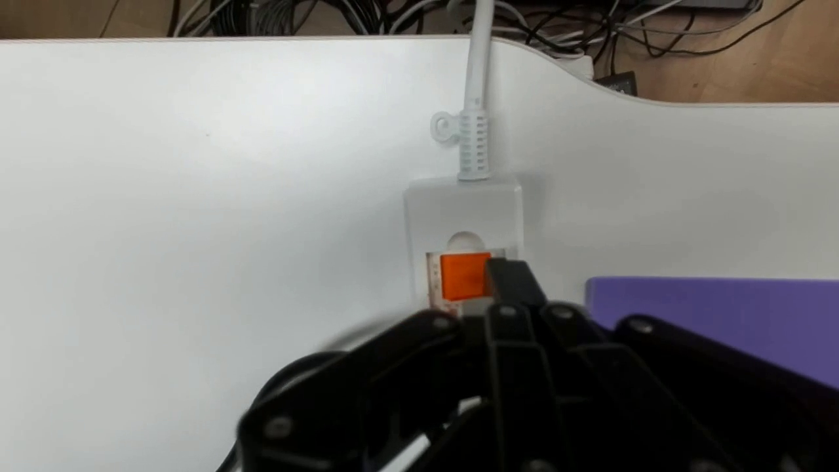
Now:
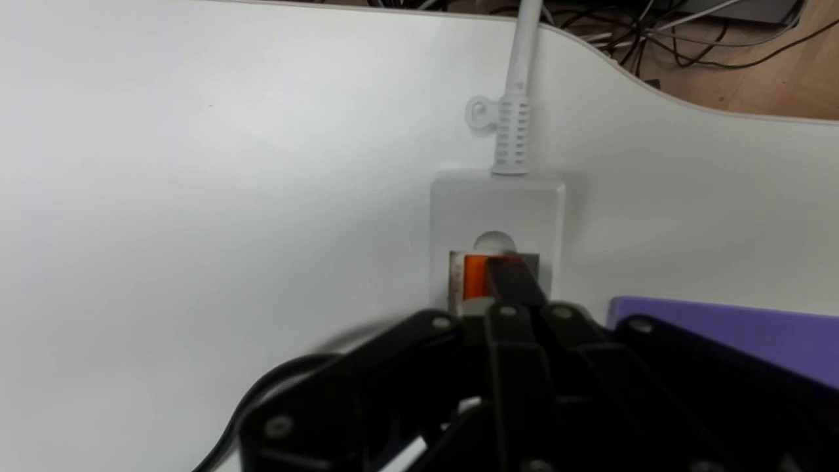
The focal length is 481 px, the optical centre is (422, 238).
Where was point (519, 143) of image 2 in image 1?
[480, 151]
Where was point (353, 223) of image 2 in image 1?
[339, 234]
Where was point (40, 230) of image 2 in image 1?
[52, 263]
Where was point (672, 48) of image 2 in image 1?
[644, 40]
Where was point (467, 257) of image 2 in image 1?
[442, 256]
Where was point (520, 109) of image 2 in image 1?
[478, 121]
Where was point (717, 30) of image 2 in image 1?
[685, 19]
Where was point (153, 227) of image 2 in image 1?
[156, 252]
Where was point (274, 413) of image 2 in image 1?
on the gripper
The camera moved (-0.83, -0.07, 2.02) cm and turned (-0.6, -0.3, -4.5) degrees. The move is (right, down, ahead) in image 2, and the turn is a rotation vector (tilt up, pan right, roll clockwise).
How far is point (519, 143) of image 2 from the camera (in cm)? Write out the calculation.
In image 1: (480, 151)
Lens distortion: small
With the camera's turn undone = (480, 151) rotated by (0.6, 0.3, 4.5) degrees = (490, 151)
Parallax in x = 490 - 519 = -29 px
Pixels from centre = 490 - 422 = 68 px
Depth = (focal length * move right - pixels from centre * move ahead) / parallax = (481 * (-0.83) - 68 * 2.02) / (-29) = (-399.23 - 137.36) / (-29) = -536.59 / (-29) = 18.5 cm
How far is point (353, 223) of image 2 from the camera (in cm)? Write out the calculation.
In image 1: (339, 234)
Lens distortion: small
With the camera's turn undone = (339, 234) rotated by (0.6, 0.3, 4.5) degrees = (342, 223)
Parallax in x = 342 - 353 = -11 px
Pixels from centre = 342 - 422 = -80 px
Depth = (focal length * move right - pixels from centre * move ahead) / parallax = (481 * (-0.83) - (-80) * 2.02) / (-11) = (-399.23 - (-161.6)) / (-11) = -237.63 / (-11) = 21.6 cm
